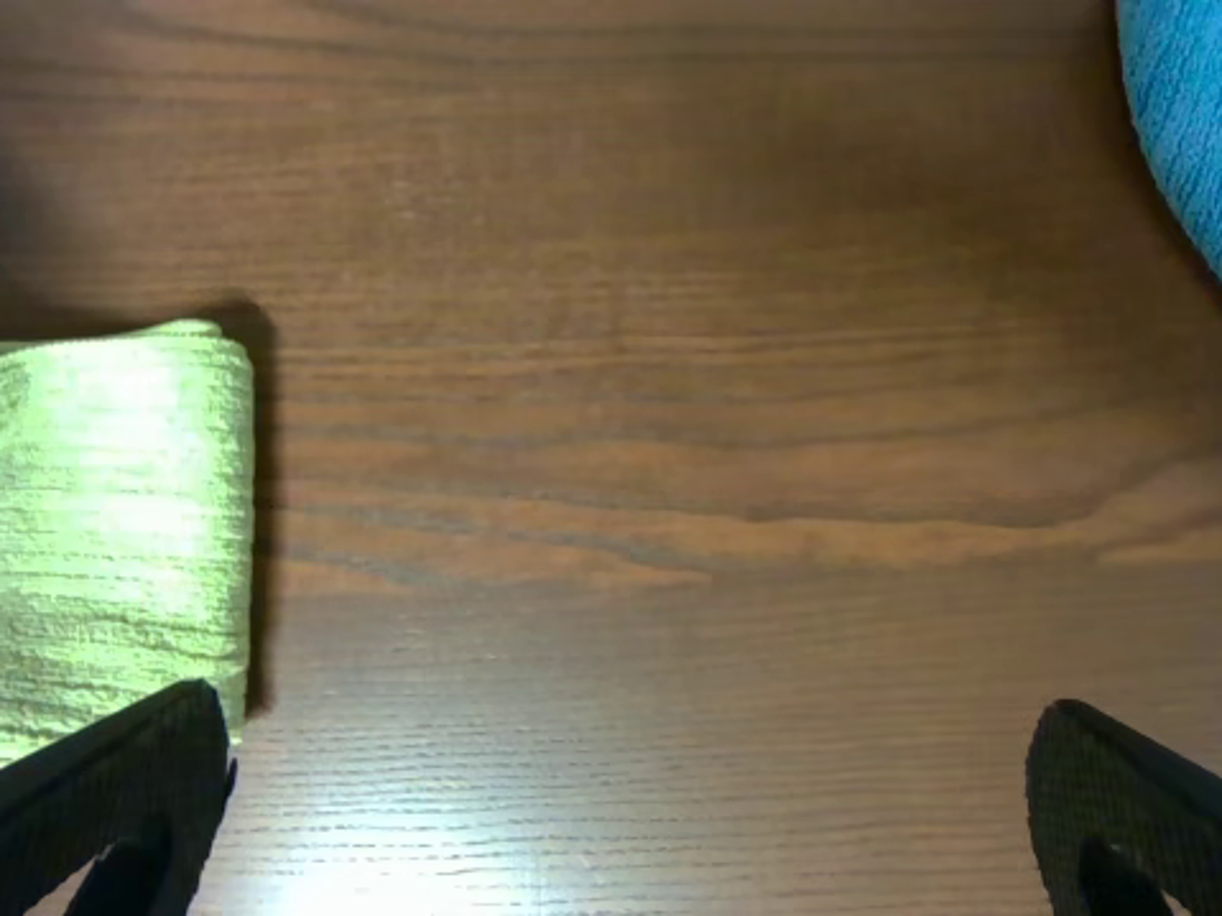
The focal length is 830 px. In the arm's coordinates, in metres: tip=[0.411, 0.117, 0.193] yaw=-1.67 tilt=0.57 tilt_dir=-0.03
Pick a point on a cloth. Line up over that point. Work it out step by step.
Cloth: at (31, 511)
Spot straight below the gripper: (647, 633)
Offset right in the picture: about -0.211 m
Offset up in the picture: about 0.039 m
Picture right, in the arm's axes = (cos(yaw), sin(yaw)) = (cos(-1.67), sin(-1.67)) = (-0.099, -0.995)
Picture up, in the arm's axes = (-sin(yaw), cos(yaw)) = (0.995, -0.099)
Move = offset right * picture right + offset up * picture up = -0.211 * (-0.099, -0.995) + 0.039 * (0.995, -0.099) = (0.060, 0.206) m
New position = tip + move = (0.411, 0.117) + (0.060, 0.206) = (0.471, 0.323) m
Distance to move = sqrt(0.060^2 + 0.206^2) = 0.215 m
Lined up to begin with (within 0.02 m)? 0.215 >= 0.02, so no
